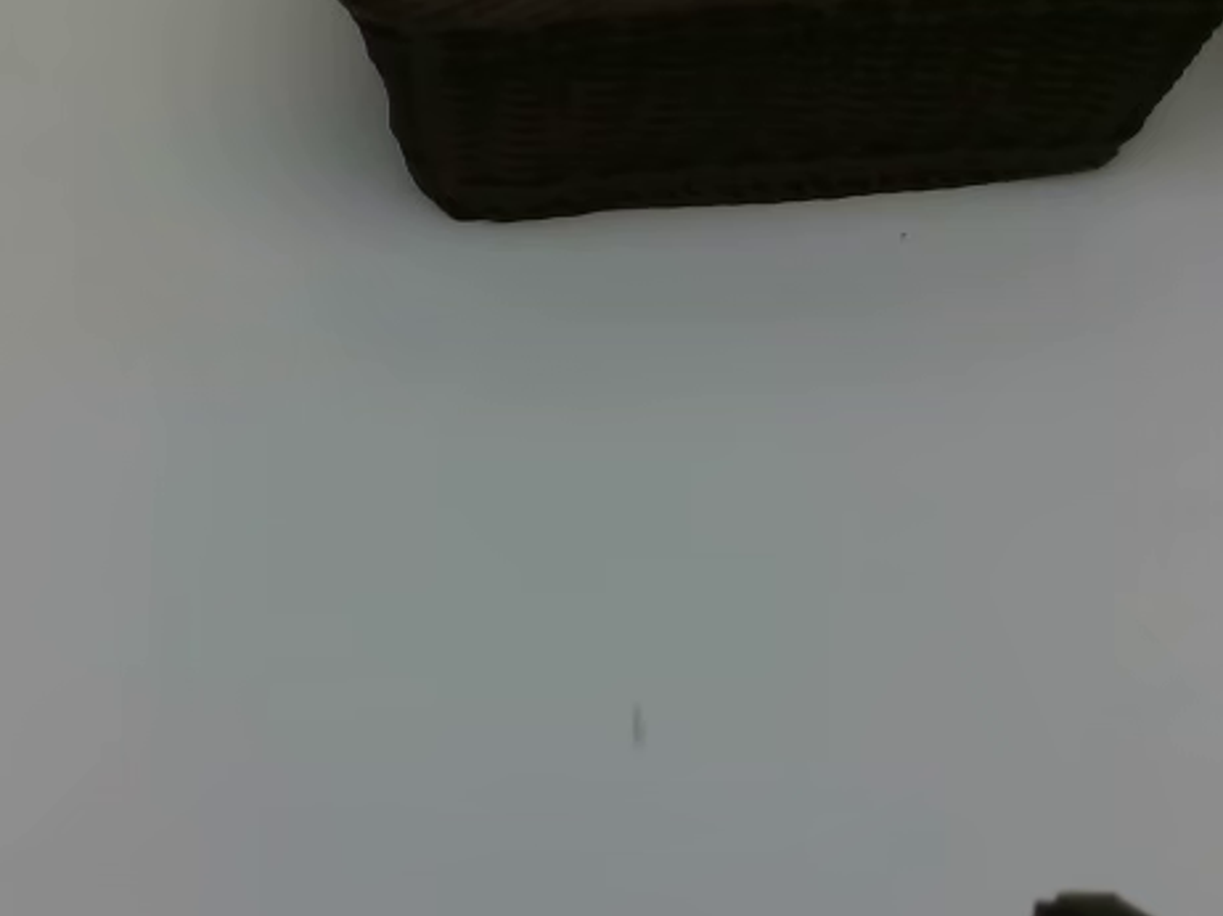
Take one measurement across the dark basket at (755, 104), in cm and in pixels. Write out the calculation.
Physical size ≈ 24.1 cm
Opposite edges: (377, 68), (1184, 68)
Apparent size = 1184 − 377 = 807 px
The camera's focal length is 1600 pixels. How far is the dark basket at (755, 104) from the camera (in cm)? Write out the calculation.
Depth = focal length × physical size / apparent size = 1600 × 24.1 / 807 = 47.8 cm
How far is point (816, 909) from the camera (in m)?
0.394
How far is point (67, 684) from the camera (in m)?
0.428
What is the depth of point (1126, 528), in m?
0.459
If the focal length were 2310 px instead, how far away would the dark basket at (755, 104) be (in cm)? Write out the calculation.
Depth = focal length × physical size / apparent size = 2310 × 24.1 / 807 = 69.0 cm
